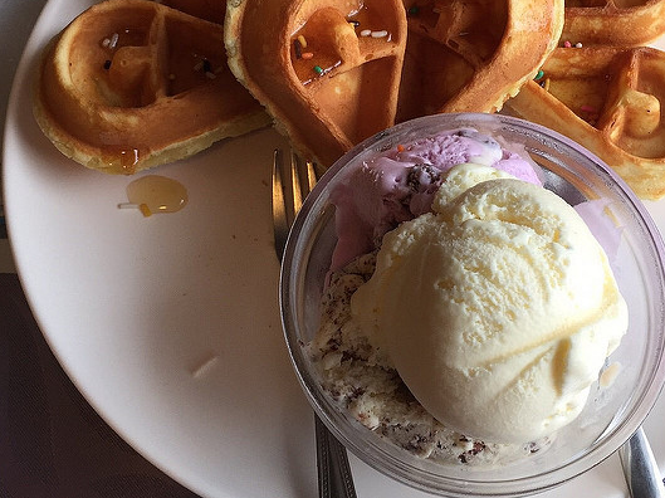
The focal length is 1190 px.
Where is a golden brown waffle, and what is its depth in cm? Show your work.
Location: (140, 88)
Edge pixels: (37, 83), (258, 103)
Span in the image = √((258 − 37)² + (103 − 83)²) = 222 px
Physical span ≈ 7.5 cm
Depth = focal length × physical span ÷ span in the image = 1190 × 7.5 ÷ 222 = 40.2 cm
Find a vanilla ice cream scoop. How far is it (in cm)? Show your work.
Location: (493, 306)
Edge pixels: (443, 185), (548, 434)
Span in the image = √((548 − 443)² + (434 − 185)²) = 270 px
Physical span ≈ 7.7 cm
Depth = focal length × physical span ÷ span in the image = 1190 × 7.7 ÷ 270 = 33.9 cm
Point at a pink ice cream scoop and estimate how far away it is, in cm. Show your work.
Location: (410, 184)
Edge pixels: (337, 221), (521, 146)
Span in the image = √((521 − 337)² + (221 − 146)²) = 199 px
Physical span ≈ 6.2 cm
Depth = focal length × physical span ÷ span in the image = 1190 × 6.2 ÷ 199 = 37.1 cm
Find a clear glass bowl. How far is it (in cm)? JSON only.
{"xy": [601, 405], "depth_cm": 37.2}
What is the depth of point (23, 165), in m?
0.405
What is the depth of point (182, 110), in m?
0.396
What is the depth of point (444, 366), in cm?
33.2
